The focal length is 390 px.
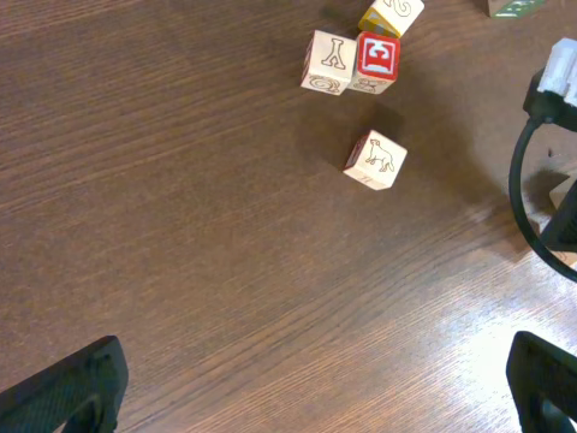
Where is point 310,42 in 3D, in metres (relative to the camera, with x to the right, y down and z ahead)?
(0.016, -0.120, 0.268)

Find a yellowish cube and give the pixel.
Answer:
(392, 15)

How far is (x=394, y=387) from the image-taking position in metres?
0.294

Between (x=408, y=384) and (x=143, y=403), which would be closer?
(x=143, y=403)

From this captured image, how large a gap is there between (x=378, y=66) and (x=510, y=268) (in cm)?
19.8

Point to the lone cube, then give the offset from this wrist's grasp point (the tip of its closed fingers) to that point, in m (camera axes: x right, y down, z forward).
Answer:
(375, 159), offset (0.053, -0.073, 0.169)

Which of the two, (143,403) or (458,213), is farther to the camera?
(458,213)

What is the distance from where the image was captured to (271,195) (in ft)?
0.931

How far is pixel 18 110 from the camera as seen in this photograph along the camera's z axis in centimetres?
26.2

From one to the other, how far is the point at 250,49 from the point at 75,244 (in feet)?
0.587

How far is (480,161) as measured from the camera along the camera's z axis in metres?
0.309

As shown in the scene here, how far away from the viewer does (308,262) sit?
287mm

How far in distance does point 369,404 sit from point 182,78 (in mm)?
274

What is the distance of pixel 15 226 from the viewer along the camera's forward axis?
0.852 ft

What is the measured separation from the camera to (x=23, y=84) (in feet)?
0.862

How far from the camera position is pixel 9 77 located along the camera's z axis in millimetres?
262

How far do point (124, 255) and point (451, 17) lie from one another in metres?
0.310

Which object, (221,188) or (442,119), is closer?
(221,188)

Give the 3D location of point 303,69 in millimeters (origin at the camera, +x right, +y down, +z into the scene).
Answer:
(12, -109, 289)
